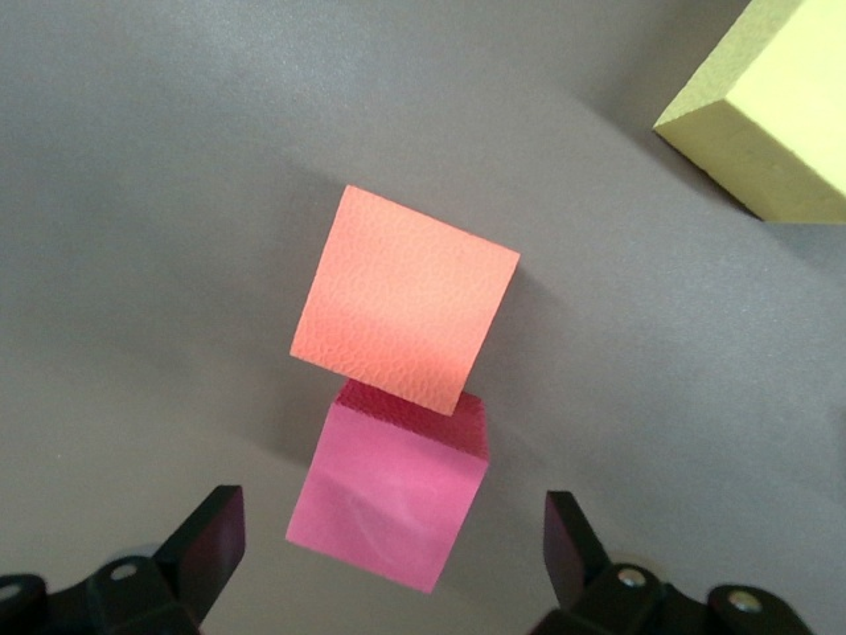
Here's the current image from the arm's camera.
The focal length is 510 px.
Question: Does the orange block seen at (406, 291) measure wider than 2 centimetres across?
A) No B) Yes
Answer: B

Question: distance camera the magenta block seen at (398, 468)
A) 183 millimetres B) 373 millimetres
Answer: A

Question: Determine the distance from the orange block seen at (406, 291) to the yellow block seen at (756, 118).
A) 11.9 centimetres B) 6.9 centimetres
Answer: A

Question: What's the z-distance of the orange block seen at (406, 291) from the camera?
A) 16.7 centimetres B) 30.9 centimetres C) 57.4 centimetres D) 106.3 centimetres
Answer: A

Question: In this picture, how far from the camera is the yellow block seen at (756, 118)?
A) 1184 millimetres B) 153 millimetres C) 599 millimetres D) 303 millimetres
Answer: B

